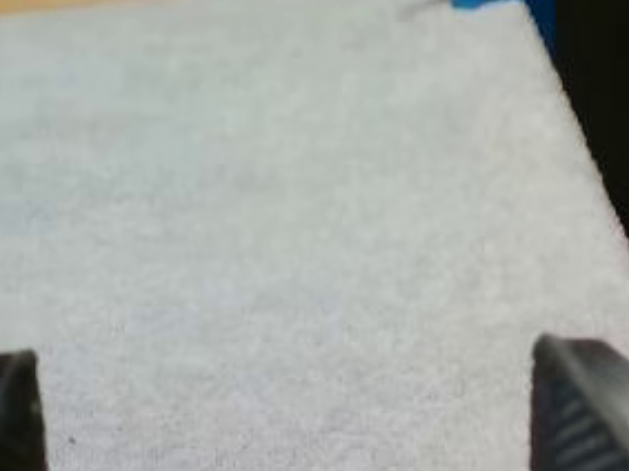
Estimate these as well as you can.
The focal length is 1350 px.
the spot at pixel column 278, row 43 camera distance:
70.1 cm
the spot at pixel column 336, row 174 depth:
61.7 cm
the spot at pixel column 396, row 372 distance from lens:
52.3 cm
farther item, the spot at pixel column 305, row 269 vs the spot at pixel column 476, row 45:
the spot at pixel column 476, row 45
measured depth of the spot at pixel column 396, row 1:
72.2 cm
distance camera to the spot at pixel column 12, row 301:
56.7 cm
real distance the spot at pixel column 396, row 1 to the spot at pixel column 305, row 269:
21.2 cm
